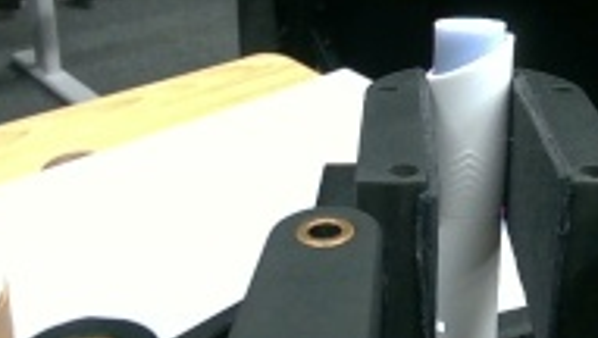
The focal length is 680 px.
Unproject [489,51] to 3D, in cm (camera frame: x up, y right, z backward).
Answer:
(1.7, 2.8, -9.6)

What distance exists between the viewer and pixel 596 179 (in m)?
0.066

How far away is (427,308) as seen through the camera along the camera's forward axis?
0.078 metres

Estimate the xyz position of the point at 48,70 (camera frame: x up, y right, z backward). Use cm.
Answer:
(24.8, -61.1, -183.1)

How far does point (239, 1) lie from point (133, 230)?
3.834 feet

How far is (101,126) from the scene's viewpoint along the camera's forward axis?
1.758ft

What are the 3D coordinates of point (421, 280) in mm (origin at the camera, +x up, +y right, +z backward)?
(-13, 14, -76)

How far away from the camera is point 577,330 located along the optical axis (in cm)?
7.3

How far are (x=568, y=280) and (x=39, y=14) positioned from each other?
1.841 m

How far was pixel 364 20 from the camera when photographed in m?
1.295

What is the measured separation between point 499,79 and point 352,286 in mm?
46

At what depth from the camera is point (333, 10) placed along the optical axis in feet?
4.541

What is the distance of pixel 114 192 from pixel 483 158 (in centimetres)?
37.7

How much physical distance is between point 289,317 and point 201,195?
1.283 feet

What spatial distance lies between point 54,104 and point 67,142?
4.396 feet

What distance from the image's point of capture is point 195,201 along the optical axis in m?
0.440

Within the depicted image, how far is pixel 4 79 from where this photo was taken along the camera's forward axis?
1878 millimetres

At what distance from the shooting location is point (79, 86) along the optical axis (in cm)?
180.3
